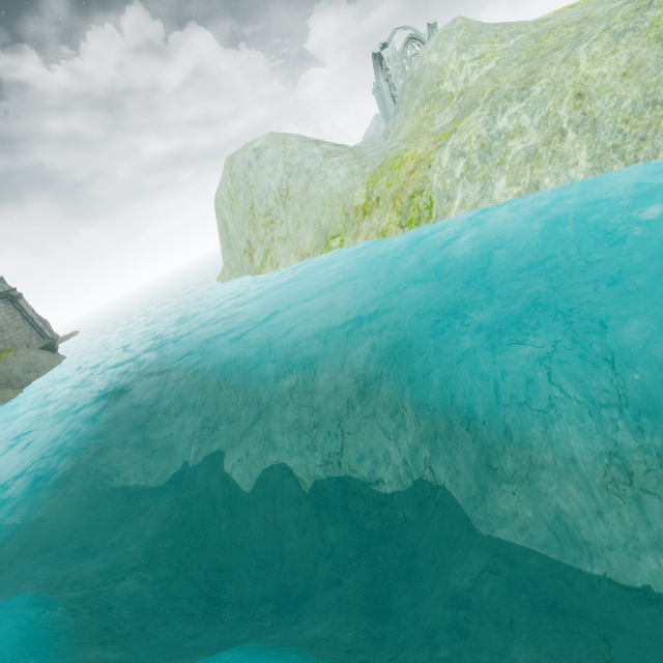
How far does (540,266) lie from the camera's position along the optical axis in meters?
10.0

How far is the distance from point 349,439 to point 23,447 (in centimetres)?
2092

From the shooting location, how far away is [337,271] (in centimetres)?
1733

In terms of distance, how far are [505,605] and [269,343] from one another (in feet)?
46.8

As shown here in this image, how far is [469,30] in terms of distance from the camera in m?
17.3

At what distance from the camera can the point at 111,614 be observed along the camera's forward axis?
10.6 m

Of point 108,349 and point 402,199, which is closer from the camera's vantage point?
point 402,199

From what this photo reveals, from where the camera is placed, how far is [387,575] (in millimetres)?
10680

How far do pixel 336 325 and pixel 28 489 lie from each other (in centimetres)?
1812

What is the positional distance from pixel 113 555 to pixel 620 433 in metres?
19.0

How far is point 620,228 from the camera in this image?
28.9 feet

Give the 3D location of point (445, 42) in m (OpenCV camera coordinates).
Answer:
(6.17, -15.54, 17.86)

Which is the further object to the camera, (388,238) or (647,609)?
(388,238)

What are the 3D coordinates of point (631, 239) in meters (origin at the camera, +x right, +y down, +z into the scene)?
(7.66, -2.34, 8.47)

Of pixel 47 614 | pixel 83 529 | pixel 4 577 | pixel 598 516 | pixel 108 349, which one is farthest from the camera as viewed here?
pixel 108 349

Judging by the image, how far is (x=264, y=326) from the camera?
62.8ft

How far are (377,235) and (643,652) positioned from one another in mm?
14511

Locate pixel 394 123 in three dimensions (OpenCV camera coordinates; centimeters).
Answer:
(389, -1289, 2058)

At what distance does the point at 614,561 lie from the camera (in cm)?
666

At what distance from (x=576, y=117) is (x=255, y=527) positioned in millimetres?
19162

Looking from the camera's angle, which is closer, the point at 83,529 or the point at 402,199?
the point at 402,199

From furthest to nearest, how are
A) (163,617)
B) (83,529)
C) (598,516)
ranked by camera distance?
(83,529), (163,617), (598,516)

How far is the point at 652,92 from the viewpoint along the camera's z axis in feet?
29.5
